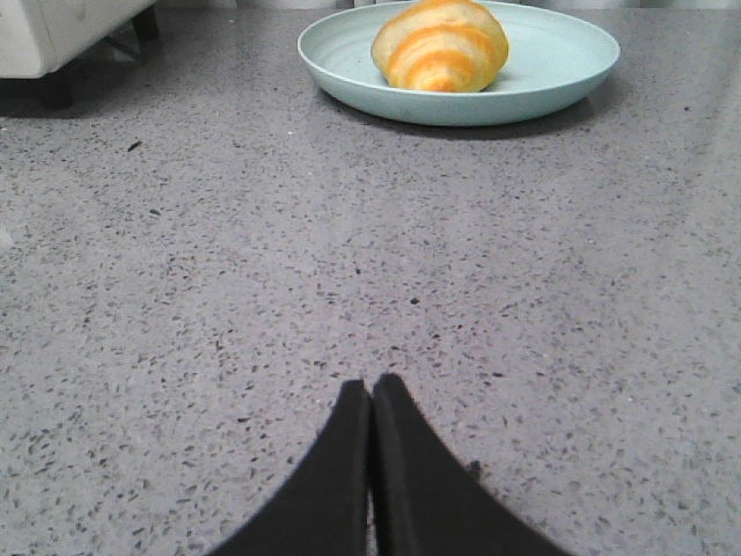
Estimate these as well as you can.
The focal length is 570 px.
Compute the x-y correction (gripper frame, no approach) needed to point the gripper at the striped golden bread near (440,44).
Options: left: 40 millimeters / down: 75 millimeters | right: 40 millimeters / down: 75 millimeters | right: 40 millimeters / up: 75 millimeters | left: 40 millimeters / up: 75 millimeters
right: 40 millimeters / up: 75 millimeters
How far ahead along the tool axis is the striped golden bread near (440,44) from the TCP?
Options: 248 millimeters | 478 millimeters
248 millimeters
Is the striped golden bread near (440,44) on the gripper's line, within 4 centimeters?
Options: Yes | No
No
